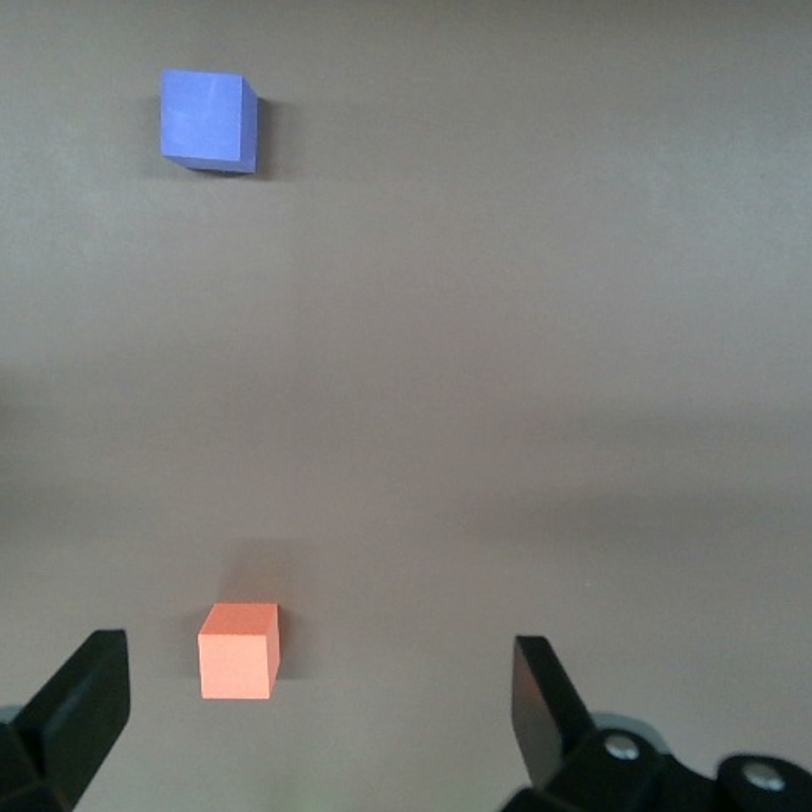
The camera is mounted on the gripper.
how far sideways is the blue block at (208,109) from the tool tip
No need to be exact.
I'd say 10 cm left.
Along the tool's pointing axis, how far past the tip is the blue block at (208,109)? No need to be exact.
35 cm ahead.
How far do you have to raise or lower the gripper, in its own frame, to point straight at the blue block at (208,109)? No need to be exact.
Move 24 cm up.
